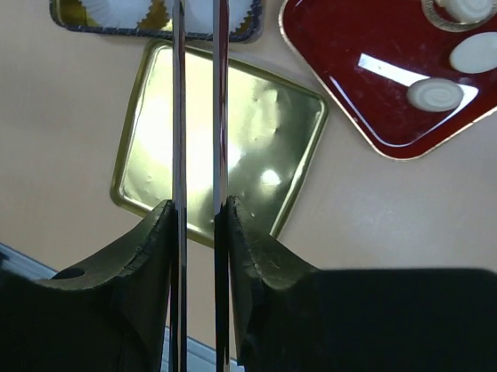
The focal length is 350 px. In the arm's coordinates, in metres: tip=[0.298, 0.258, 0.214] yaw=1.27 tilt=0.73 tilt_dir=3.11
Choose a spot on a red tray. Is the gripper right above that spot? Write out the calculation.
Red tray: pixel (355, 20)
Where the gripper would land: (254, 146)
Gap right in the picture ≈ 0.082 m
Gap up in the picture ≈ 0.105 m
Picture right, in the arm's axes = (cos(yaw), sin(yaw)) = (cos(1.27), sin(1.27)) = (0.296, 0.955)
Picture up, in the arm's axes = (-sin(yaw), cos(yaw)) = (-0.955, 0.296)
Move = gap right × picture right + gap up × picture up = 0.082 × (0.296, 0.955) + 0.105 × (-0.955, 0.296) = (-0.076, 0.109) m
Goal = tip + move = (0.298, 0.258) + (-0.076, 0.109) = (0.222, 0.367) m
Distance to move = √((-0.076)² + 0.109²) = 0.133 m
Lined up (within 0.02 m)? 0.133 ≥ 0.02, so no
